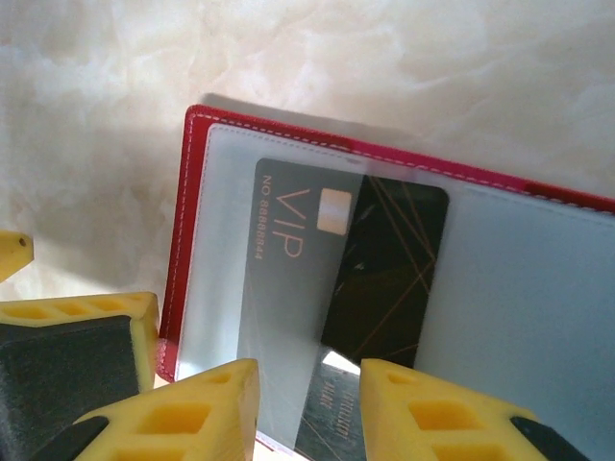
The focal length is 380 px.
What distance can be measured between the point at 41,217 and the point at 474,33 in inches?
7.84

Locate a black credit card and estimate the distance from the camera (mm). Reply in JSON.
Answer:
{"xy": [384, 260], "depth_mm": 99}

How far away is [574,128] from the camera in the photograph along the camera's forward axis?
0.267ft

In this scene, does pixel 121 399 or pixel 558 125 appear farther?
pixel 121 399

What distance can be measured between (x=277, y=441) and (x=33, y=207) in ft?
0.536

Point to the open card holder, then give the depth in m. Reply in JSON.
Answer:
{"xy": [181, 241], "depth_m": 0.133}

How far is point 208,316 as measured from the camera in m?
0.131

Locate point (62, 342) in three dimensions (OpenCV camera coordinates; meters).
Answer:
(-0.060, 0.026, 0.091)

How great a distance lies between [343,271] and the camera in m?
0.104

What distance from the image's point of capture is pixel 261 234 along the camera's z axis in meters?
0.116

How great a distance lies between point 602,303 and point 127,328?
11.9cm

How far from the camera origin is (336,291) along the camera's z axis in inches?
4.18

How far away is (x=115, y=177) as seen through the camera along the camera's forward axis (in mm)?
153

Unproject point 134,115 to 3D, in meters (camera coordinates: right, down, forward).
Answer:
(-0.066, -0.045, 0.144)

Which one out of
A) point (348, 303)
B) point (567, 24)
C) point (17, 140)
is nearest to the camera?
point (567, 24)

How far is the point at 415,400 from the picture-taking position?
0.070 m

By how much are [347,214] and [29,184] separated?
0.560ft

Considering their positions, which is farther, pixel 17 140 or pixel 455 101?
pixel 17 140

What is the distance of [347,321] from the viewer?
0.347 ft
